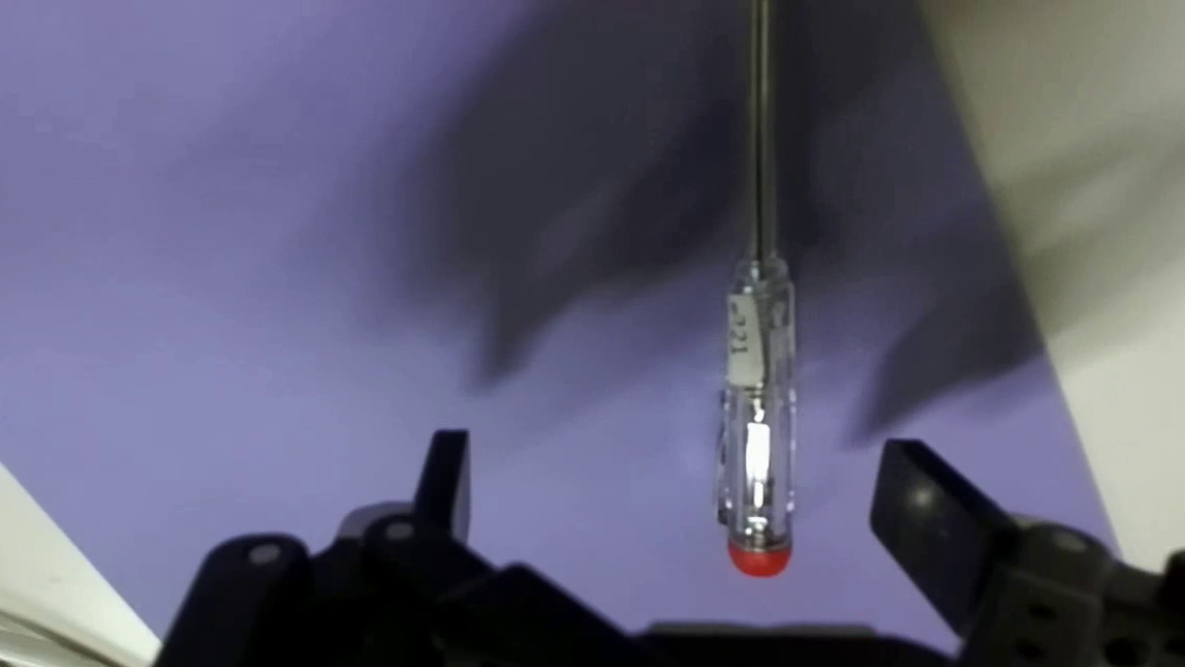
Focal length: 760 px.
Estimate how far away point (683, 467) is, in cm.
19.1
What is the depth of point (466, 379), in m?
0.189
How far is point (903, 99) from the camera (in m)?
0.151
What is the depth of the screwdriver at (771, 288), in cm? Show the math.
Real size ≈ 1.4 cm
Opposite edges: (732, 288), (794, 289)
Apparent size = √((794 - 732)² + (289 - 288)²) = 62 px
Depth = focal length · real size / apparent size = 760 · 1.4 / 62 = 17.2 cm
